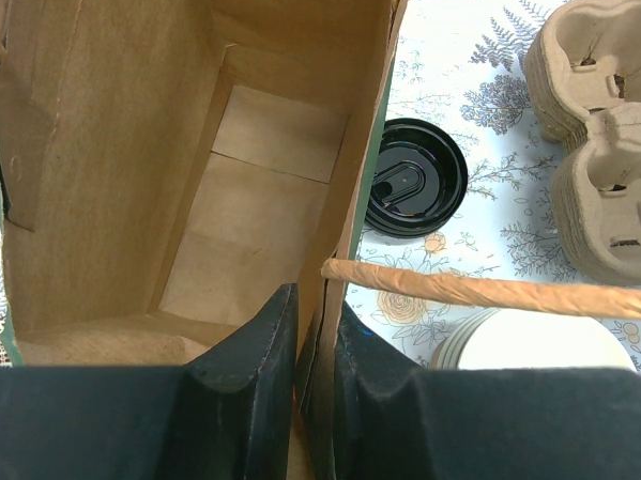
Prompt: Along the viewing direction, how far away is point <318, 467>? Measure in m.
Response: 0.107 metres.

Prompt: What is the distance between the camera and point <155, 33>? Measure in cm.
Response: 20.1 centimetres.

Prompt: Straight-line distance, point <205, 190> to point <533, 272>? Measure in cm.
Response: 26.9 centimetres.

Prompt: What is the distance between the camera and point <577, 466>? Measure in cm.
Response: 2.9 centimetres.

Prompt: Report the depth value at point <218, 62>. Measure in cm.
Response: 28.6 centimetres.

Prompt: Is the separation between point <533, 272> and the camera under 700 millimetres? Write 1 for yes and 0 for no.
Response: 1

